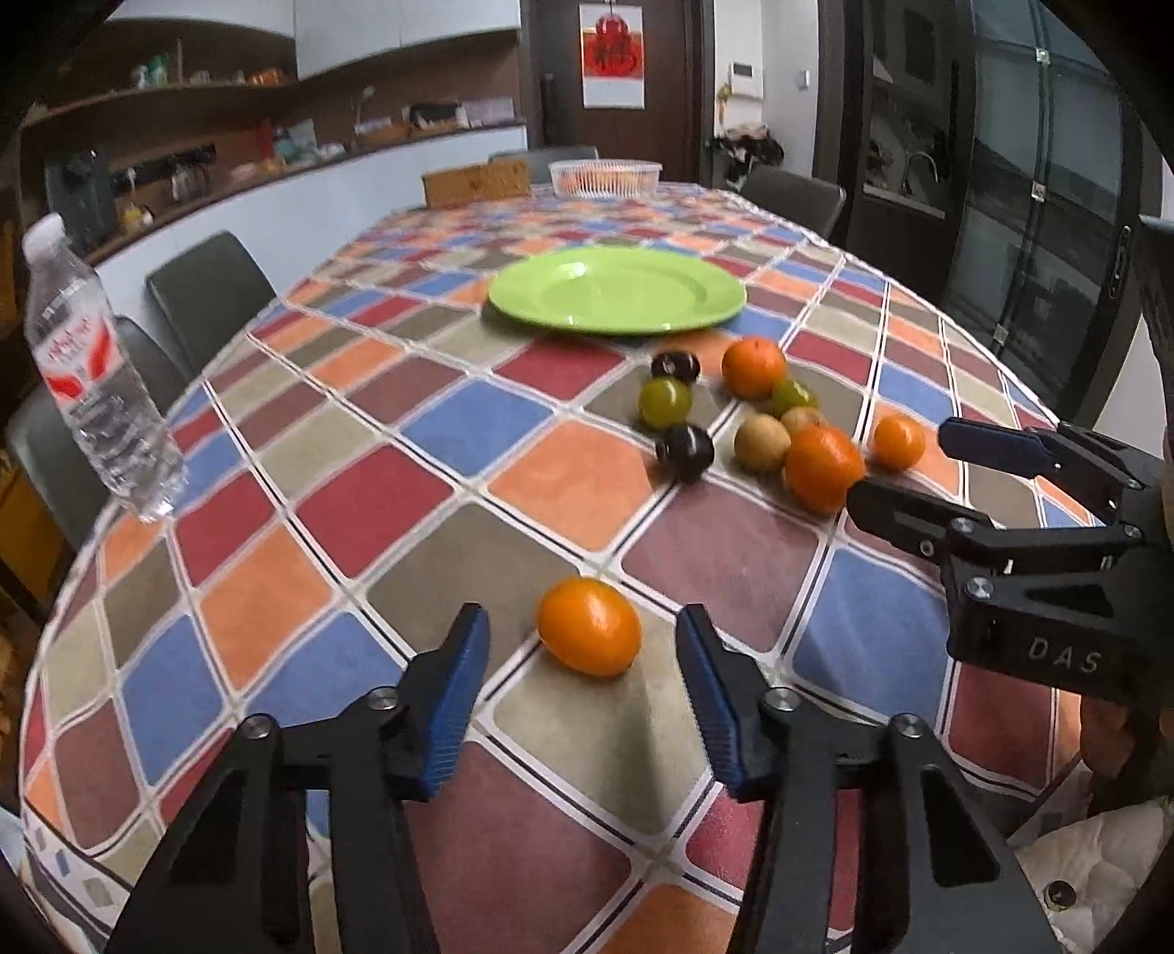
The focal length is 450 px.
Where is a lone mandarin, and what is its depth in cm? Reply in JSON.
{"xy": [589, 626], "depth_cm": 13.2}
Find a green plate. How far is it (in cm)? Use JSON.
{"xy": [690, 318], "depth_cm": 29.9}
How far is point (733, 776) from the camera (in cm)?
6.3
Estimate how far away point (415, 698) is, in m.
0.08
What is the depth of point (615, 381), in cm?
26.8
